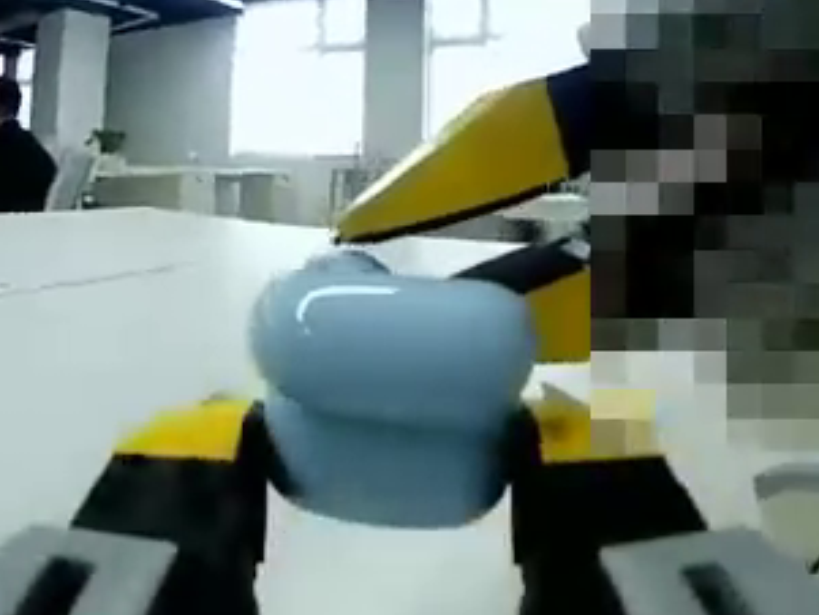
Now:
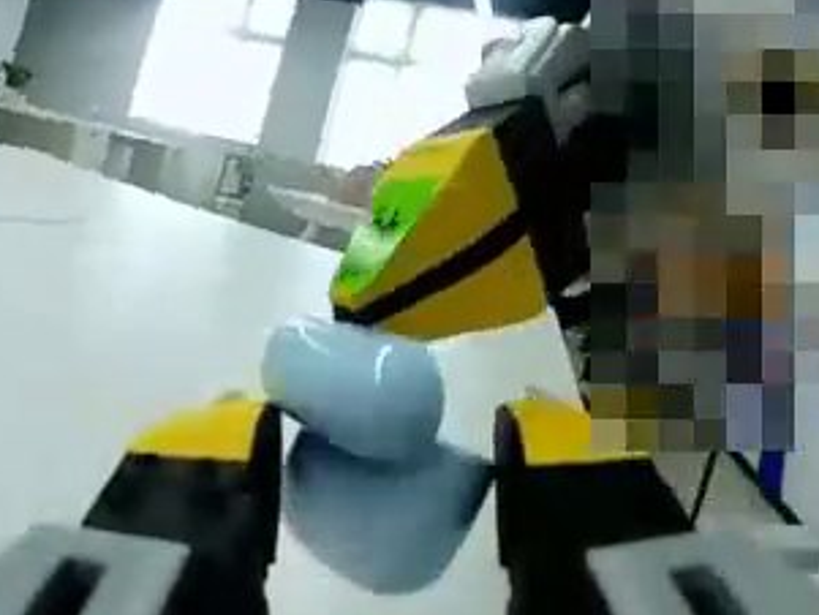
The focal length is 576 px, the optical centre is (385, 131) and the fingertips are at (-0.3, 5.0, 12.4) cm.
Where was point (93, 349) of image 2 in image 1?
[214, 379]
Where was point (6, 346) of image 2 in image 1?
[126, 393]
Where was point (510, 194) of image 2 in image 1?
[556, 151]
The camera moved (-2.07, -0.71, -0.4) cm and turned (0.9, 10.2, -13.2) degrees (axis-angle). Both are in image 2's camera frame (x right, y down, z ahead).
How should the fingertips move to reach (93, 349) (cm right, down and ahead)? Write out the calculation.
Same point in image 1: (214, 379)
Lens distortion: too large to triangulate
Estimated depth ≈ 29.2 cm
Right of the camera ≈ -17.3 cm
Down from the camera ≈ 12.9 cm
Offset = (right, down, depth) − fingertips = (-17.3, 12.9, 29.2) − (-0.3, 5.0, 12.4) = (-17.0, 7.9, 16.8) cm
Would closing now pinch that exact spot? no
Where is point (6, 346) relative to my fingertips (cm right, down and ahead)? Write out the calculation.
Same point in image 1: (126, 393)
Lens distortion: too large to triangulate
Estimated depth ≈ 24.8 cm
Right of the camera ≈ -20.6 cm
Down from the camera ≈ 11.7 cm
Offset = (right, down, depth) − fingertips = (-20.6, 11.7, 24.8) − (-0.3, 5.0, 12.4) = (-20.3, 6.7, 12.4) cm
Would closing now pinch that exact spot? no
